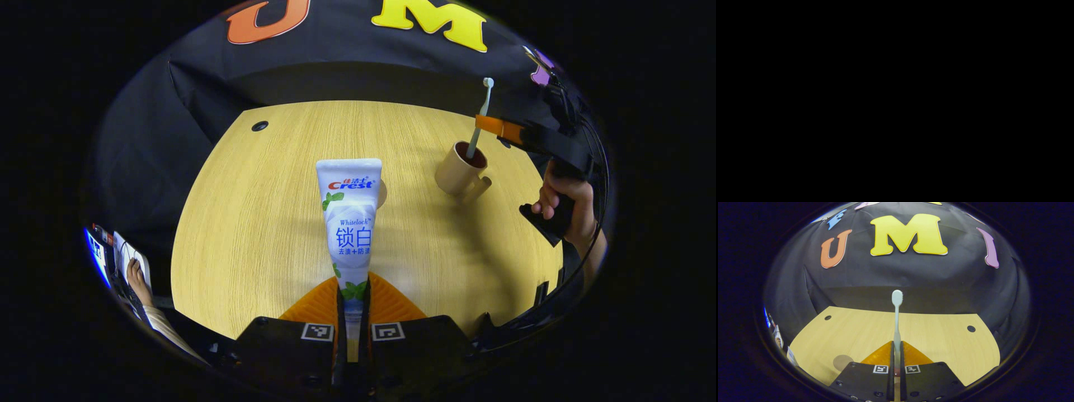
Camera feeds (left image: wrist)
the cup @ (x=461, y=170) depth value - 28 cm
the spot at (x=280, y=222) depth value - 30 cm
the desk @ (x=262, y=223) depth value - 30 cm
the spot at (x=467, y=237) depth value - 30 cm
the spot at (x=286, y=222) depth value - 30 cm
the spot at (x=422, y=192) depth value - 34 cm
